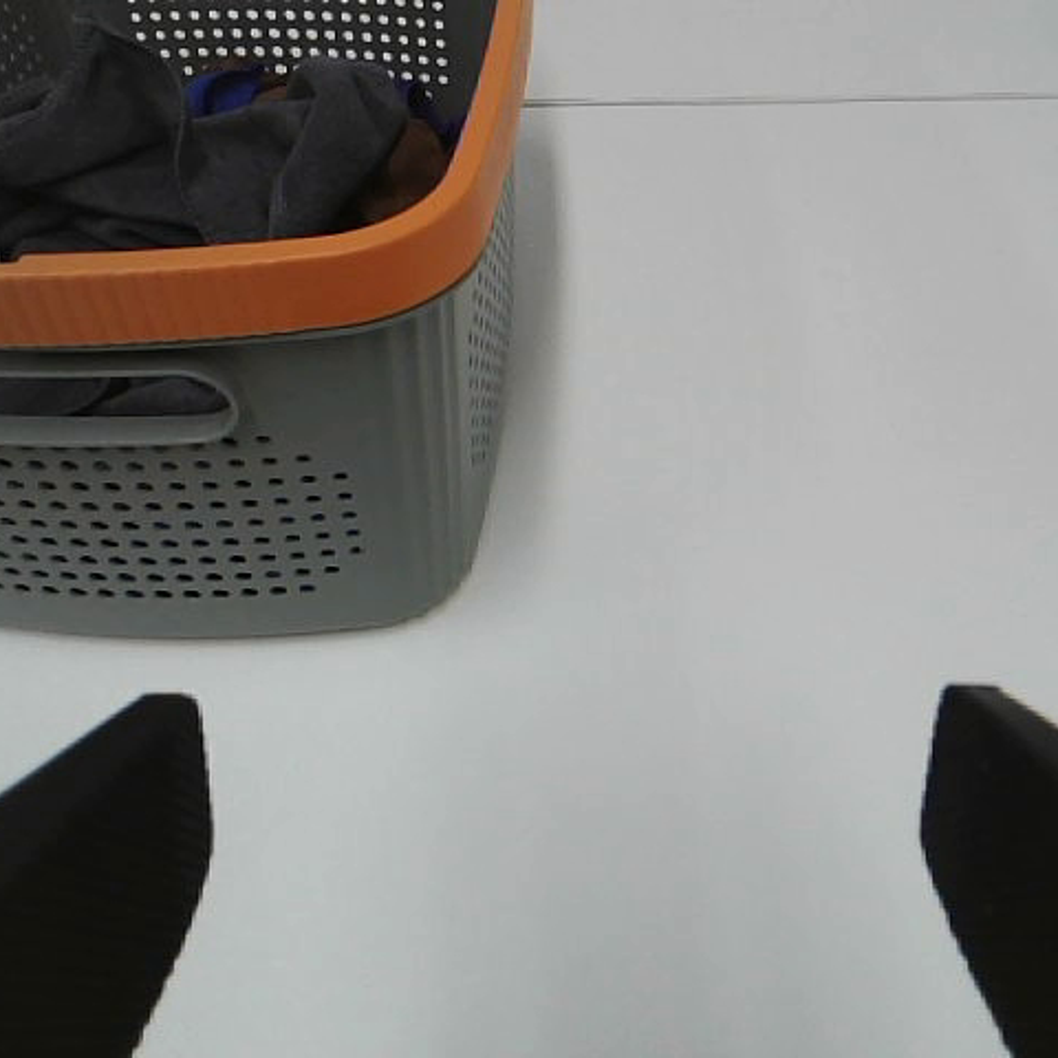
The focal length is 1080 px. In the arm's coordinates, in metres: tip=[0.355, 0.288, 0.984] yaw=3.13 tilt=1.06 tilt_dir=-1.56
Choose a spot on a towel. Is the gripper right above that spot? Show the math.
Towel: at (109, 144)
Where the gripper would land: below the picture
Offset right in the picture ~ -0.192 m
Offset up in the picture ~ 0.348 m
Picture right, in the arm's axes = (cos(yaw), sin(yaw)) = (cos(3.13), sin(3.13)) = (-1.000, 0.012)
Picture up, in the arm's axes = (-sin(yaw), cos(yaw)) = (-0.012, -1.000)
Move = offset right * picture right + offset up * picture up = -0.192 * (-1.000, 0.012) + 0.348 * (-0.012, -1.000) = (0.188, -0.350) m
Goal = tip + move = (0.355, 0.288) + (0.188, -0.350) = (0.543, -0.062) m
Distance to move = sqrt(0.188**2 + (-0.350)**2) = 0.397 m
Lined up (within 0.02 m)? 0.397 >= 0.02, so no
